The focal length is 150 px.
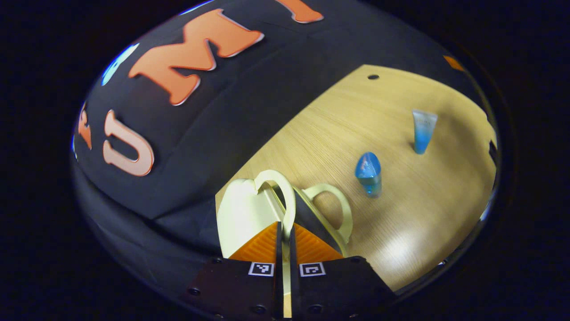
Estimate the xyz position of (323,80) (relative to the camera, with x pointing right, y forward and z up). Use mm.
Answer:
(162, 480, 392)

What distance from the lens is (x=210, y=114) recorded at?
1.400 feet

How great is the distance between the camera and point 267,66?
37.1 centimetres

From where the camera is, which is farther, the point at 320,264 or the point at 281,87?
the point at 281,87

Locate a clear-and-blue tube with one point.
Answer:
[423, 131]

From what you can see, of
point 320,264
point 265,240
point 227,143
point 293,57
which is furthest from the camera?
point 227,143

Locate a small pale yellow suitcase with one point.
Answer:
(242, 214)

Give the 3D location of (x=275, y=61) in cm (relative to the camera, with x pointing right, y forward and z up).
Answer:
(-3.0, 36.4, 39.2)

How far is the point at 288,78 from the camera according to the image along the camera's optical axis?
1.419 ft

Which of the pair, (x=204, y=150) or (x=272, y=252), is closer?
(x=272, y=252)

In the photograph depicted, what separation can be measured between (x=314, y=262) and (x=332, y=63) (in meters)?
0.68

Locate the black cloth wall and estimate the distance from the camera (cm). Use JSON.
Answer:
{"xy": [213, 125], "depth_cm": 45.9}

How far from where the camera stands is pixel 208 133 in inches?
18.46

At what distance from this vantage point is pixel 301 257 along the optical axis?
0.262ft

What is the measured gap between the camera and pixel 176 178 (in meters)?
0.51

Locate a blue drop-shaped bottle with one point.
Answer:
(368, 174)

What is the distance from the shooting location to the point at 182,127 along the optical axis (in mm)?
403

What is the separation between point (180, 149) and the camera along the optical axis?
1.475 feet

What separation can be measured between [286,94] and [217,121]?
0.925ft

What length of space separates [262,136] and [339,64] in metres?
0.51

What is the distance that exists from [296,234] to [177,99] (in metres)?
0.53

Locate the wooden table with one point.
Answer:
[401,223]
